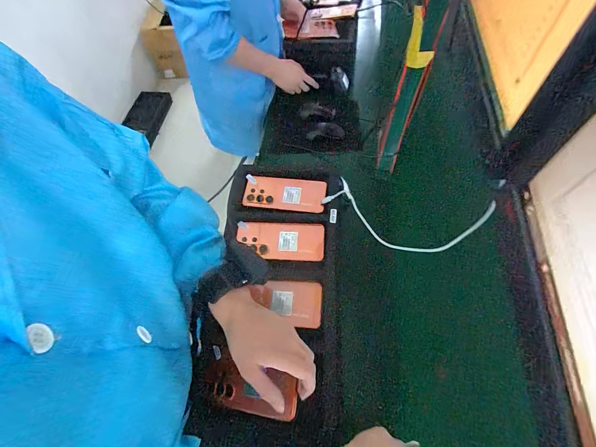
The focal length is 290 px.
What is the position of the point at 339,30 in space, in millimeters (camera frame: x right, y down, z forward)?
(127, -595, 881)

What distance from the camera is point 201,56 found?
70.5 centimetres

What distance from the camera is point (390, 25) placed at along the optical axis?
3.320 ft

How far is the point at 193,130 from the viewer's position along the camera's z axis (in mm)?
2183

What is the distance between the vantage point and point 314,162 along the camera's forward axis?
0.844 metres

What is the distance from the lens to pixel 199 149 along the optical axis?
87.55 inches

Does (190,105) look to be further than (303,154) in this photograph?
Yes

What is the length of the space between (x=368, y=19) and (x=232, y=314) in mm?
1179

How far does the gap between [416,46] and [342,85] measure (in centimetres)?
43.4

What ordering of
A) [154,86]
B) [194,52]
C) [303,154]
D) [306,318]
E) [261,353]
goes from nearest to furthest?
[261,353]
[306,318]
[194,52]
[303,154]
[154,86]

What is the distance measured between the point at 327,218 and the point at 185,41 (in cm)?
55.8

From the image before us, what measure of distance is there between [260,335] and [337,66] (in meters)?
0.836

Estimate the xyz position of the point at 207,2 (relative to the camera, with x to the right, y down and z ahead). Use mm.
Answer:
(-191, -468, 606)

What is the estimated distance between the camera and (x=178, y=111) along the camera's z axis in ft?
6.915

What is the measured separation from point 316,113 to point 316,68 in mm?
158

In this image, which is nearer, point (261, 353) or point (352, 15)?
point (261, 353)

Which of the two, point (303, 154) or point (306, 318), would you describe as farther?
point (303, 154)

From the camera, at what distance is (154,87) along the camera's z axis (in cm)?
203.5

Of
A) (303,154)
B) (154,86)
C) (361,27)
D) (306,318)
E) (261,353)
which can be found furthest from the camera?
(154,86)

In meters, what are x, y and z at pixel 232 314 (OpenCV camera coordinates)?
(-0.084, 0.116, 0.364)

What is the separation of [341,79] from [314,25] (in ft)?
0.599

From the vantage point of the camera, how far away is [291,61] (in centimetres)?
84.8

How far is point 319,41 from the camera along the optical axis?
878 millimetres
